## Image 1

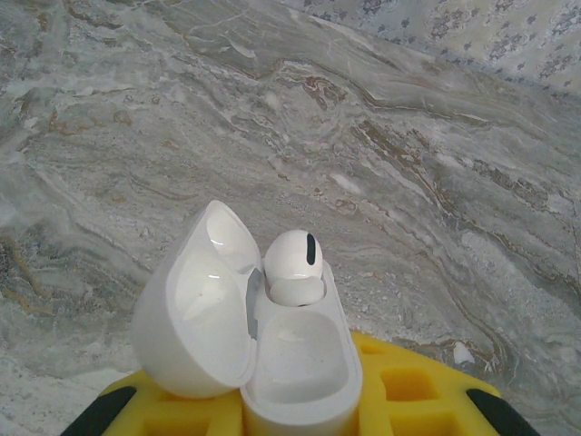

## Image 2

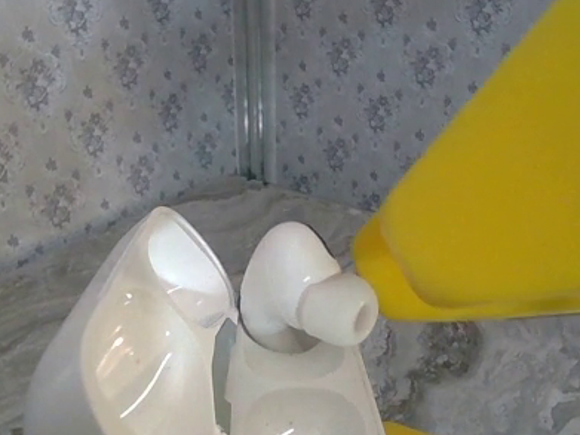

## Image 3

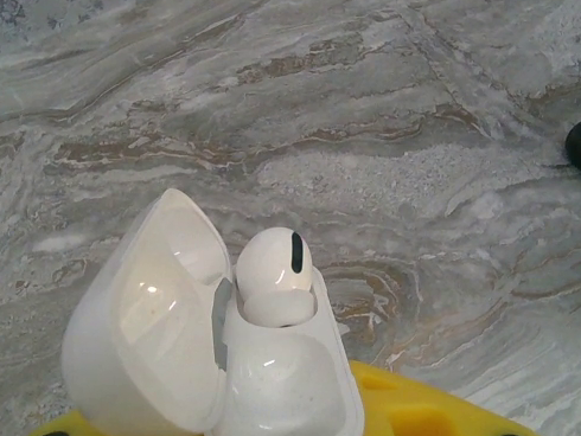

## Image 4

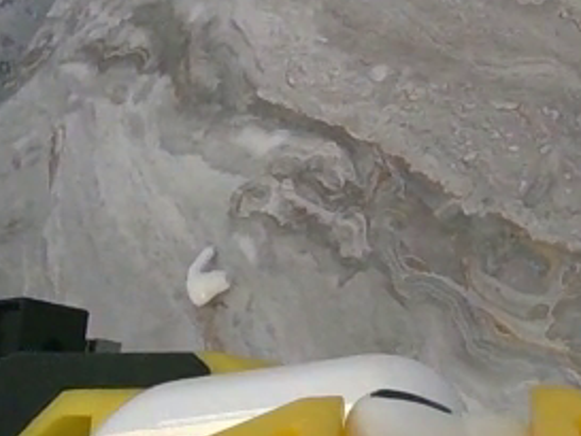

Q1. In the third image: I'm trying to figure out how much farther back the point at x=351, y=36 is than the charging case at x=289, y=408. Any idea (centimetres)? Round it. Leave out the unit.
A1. 35

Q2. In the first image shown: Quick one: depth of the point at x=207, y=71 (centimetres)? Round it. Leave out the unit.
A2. 34

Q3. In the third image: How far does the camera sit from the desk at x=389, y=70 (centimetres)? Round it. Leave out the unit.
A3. 38

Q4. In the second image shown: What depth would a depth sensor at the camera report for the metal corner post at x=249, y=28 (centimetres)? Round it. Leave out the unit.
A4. 79

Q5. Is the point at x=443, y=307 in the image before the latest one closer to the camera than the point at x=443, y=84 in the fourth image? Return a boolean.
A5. true

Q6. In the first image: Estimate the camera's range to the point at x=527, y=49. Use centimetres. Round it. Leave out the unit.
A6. 55

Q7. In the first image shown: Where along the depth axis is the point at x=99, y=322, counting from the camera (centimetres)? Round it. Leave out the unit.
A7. 21

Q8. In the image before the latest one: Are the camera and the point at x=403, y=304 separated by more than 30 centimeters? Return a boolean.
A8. false

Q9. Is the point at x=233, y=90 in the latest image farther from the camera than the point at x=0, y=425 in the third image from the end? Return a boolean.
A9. true

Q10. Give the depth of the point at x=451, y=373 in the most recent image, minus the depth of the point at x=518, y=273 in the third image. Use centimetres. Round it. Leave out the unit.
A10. 8

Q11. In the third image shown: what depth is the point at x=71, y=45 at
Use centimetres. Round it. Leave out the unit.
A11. 43

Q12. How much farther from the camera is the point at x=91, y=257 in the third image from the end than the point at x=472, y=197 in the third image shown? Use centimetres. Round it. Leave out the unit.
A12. 28

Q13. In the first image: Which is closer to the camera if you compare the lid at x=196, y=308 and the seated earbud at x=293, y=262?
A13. lid

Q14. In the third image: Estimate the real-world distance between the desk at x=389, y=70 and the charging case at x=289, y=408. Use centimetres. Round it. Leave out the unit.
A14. 36

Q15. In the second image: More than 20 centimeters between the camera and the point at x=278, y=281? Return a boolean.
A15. false

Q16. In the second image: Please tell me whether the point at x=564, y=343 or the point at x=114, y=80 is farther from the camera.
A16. point at x=114, y=80

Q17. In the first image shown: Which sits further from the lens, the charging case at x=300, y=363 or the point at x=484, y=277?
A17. point at x=484, y=277

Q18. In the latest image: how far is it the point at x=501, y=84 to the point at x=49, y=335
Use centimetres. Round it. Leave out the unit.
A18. 26

